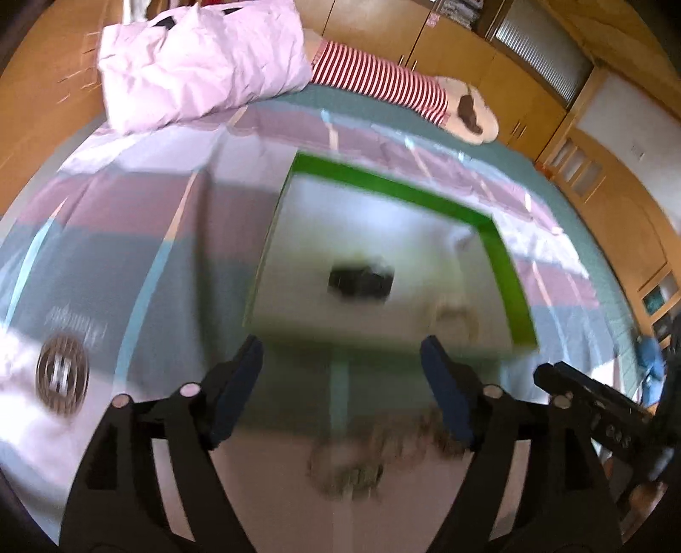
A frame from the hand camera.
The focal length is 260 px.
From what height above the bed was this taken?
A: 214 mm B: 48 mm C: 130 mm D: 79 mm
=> A
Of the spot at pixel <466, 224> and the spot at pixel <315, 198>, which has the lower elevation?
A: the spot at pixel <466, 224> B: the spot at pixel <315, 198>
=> B
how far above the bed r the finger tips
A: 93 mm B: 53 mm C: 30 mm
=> A
